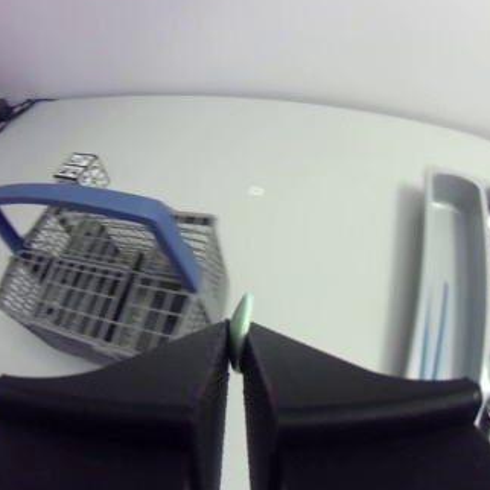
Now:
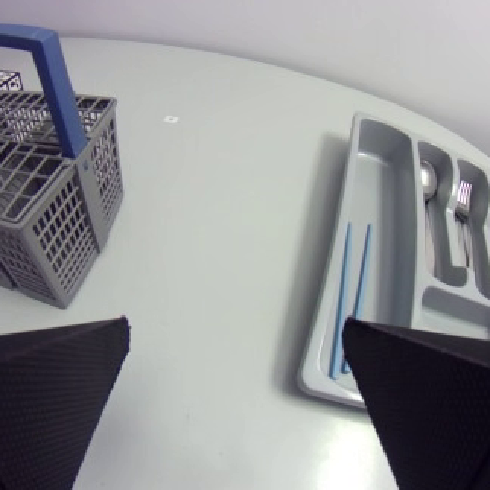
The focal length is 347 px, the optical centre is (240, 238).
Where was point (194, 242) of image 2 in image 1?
[297, 323]
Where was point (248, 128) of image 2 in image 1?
[330, 192]
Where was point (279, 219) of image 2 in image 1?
[368, 290]
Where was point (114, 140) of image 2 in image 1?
[217, 248]
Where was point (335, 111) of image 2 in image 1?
[404, 154]
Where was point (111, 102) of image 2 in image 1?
[213, 220]
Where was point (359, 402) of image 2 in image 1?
hidden
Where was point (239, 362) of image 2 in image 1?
hidden
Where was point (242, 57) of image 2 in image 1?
[308, 101]
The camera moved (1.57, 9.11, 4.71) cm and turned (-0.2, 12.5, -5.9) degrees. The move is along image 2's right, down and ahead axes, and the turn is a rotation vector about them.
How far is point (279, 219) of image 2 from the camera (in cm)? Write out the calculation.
Same point in image 1: (368, 290)
Lens distortion: too large to triangulate
Depth: about 36.4 cm
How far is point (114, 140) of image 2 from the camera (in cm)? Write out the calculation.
Same point in image 1: (217, 248)
Lens distortion: too large to triangulate
Depth: about 27.8 cm
